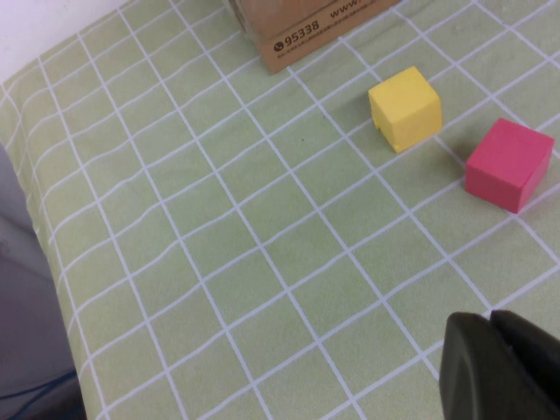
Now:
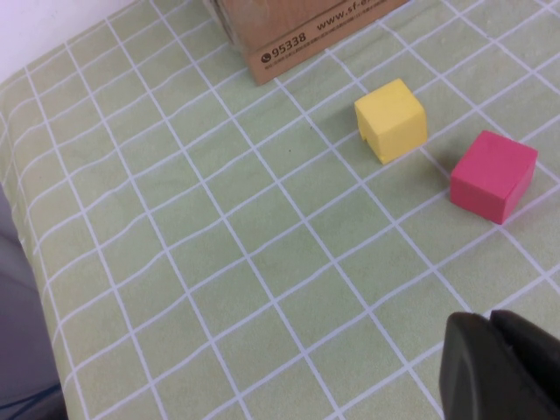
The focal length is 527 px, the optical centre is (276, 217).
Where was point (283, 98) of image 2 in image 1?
[295, 87]
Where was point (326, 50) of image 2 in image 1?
[339, 38]
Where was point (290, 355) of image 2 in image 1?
[304, 344]
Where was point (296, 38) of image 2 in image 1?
[309, 26]
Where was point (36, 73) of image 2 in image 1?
[49, 64]
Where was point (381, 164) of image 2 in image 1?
[395, 153]
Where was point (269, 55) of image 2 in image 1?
[281, 44]
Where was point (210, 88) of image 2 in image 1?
[222, 78]
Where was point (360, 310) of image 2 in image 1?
[373, 299]
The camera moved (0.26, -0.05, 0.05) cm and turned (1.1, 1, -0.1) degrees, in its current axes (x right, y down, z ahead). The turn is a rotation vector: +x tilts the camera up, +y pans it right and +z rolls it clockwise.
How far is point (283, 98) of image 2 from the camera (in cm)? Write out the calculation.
Same point in image 1: (295, 87)
Lens distortion: small
Without the rotation = (295, 87) rotated by (-1.1, -1, 0.1) degrees = (286, 98)
Shift in x = 286 - 283 = 3 px, too small to triangulate
Estimated depth: about 42.4 cm
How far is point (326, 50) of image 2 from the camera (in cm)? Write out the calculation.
Same point in image 1: (339, 38)
Lens distortion: small
Without the rotation = (339, 38) rotated by (-1.1, -1, 0.1) degrees = (330, 50)
Shift in x = 330 - 326 = 4 px, too small to triangulate
Estimated depth: about 43.4 cm
